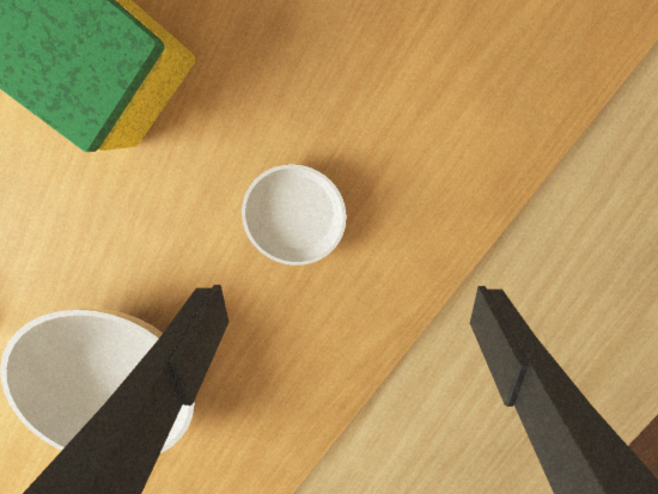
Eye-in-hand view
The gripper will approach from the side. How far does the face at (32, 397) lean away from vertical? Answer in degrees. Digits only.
31

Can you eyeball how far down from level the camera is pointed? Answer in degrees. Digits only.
69

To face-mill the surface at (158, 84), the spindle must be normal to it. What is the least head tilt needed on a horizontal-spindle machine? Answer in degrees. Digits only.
0

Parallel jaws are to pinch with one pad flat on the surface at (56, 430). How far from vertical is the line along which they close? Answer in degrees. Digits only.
64

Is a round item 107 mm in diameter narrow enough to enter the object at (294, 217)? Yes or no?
No.

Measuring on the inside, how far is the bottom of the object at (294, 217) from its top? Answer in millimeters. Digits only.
8

